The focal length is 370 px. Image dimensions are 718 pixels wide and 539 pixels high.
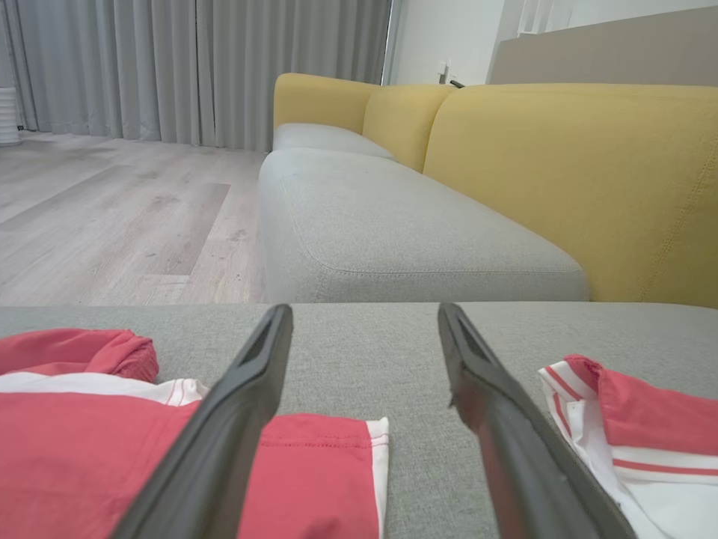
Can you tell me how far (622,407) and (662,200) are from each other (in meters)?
0.589

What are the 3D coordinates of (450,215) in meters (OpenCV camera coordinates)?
(0.193, -0.114, 0.775)

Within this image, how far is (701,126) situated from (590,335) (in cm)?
48.5

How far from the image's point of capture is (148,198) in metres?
1.718

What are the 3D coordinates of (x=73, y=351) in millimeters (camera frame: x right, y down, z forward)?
(-167, 48, 209)

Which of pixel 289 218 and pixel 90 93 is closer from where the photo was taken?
pixel 289 218

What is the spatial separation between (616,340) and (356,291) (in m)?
0.323

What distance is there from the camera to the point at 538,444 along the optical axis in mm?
64

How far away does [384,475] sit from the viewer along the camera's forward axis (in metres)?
0.178

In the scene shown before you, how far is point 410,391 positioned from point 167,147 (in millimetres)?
3233

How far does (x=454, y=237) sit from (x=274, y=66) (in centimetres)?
305.0

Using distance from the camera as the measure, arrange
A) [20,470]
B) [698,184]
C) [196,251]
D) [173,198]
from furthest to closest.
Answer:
[173,198] → [196,251] → [698,184] → [20,470]

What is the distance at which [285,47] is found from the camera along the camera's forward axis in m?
3.035

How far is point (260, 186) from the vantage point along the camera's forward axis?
1.225m

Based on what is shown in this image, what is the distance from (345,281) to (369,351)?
26.3 centimetres

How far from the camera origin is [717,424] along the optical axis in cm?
19.7

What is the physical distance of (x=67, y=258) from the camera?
1.101 m

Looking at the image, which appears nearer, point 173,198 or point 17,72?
point 173,198

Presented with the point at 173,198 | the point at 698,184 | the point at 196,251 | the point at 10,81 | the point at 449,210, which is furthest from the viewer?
the point at 10,81

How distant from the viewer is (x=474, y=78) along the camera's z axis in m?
1.782

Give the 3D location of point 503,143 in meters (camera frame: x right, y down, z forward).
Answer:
(0.408, -0.355, 1.038)

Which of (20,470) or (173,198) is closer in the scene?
(20,470)

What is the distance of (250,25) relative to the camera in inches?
115.08
